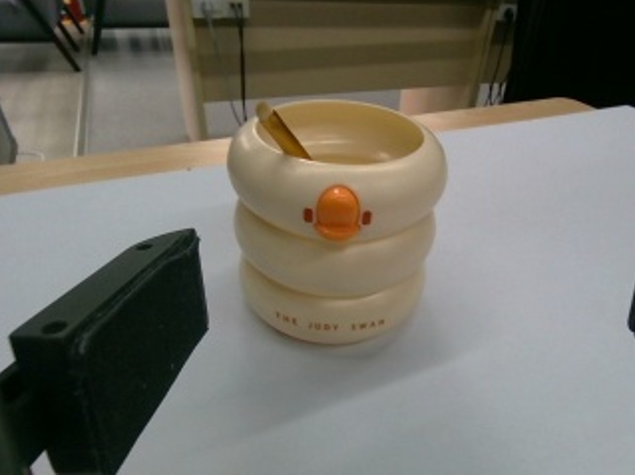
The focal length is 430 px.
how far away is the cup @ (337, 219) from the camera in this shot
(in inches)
Approximately 6.6 in
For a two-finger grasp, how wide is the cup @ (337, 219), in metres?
Approximately 0.096 m
